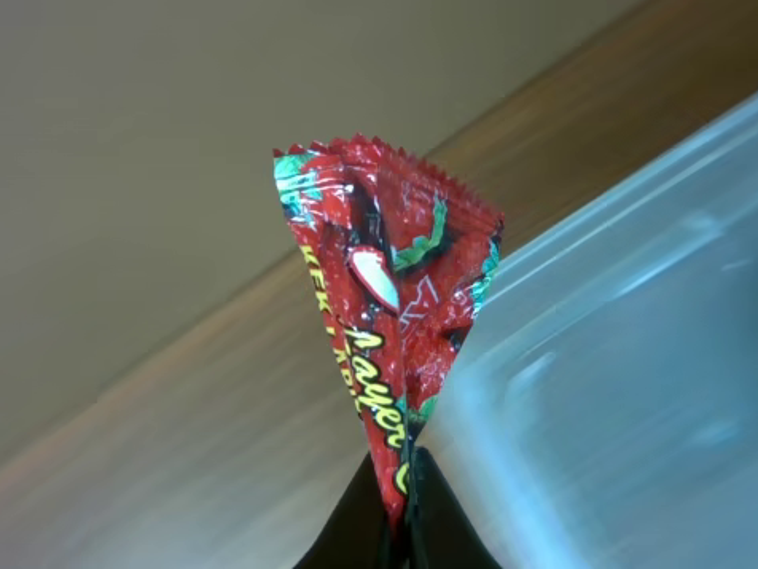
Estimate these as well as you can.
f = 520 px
- Can you tell me the distance from the gripper's fingers to the crinkled red snack wrapper located at (389, 282)?
- 4.4 cm
